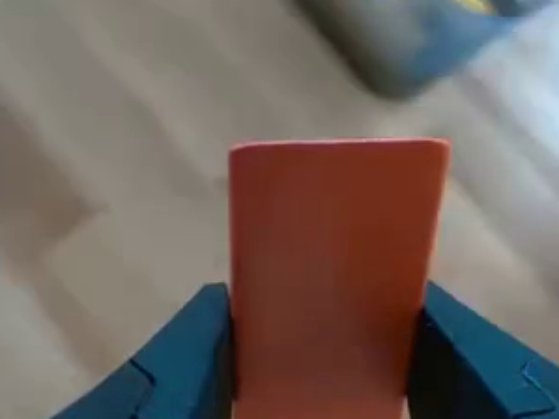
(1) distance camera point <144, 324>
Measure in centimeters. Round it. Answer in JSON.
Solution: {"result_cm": 23}
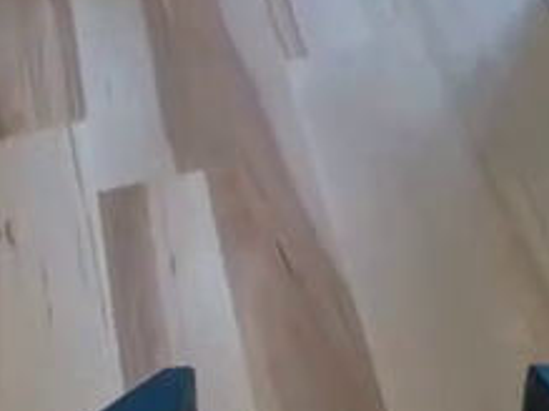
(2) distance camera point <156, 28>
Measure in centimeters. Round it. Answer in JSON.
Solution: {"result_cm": 39}
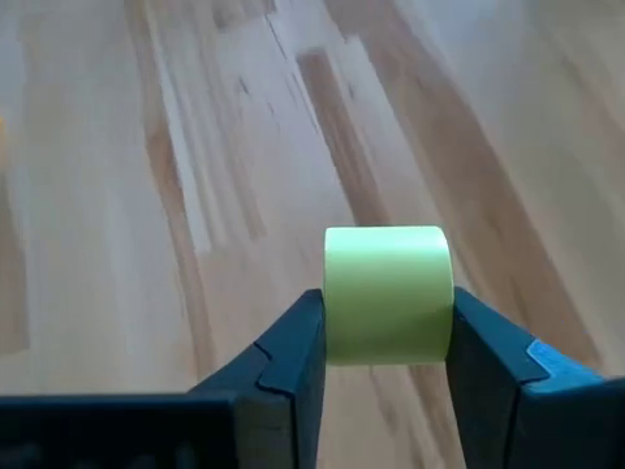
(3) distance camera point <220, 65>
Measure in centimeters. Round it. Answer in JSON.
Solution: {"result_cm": 28}
